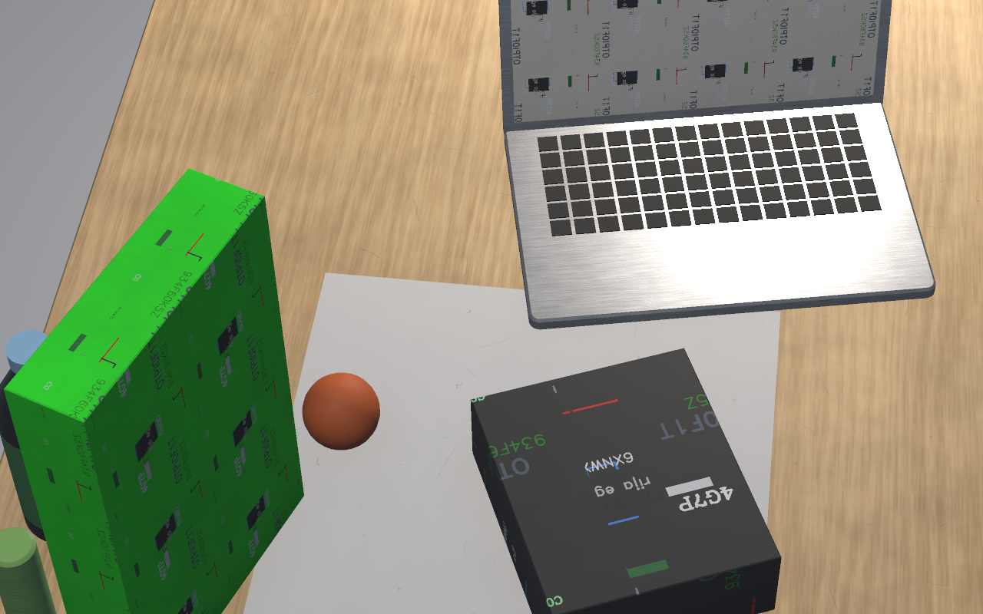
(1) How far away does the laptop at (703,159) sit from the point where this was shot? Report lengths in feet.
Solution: 6.1 feet
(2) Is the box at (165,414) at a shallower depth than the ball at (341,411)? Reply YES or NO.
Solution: YES
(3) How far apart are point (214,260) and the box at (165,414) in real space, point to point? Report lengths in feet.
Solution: 0.3 feet
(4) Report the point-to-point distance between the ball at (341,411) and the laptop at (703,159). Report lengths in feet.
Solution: 1.3 feet
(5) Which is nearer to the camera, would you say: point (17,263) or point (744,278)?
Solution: point (744,278)
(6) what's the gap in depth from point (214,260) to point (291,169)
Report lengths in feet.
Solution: 1.6 feet
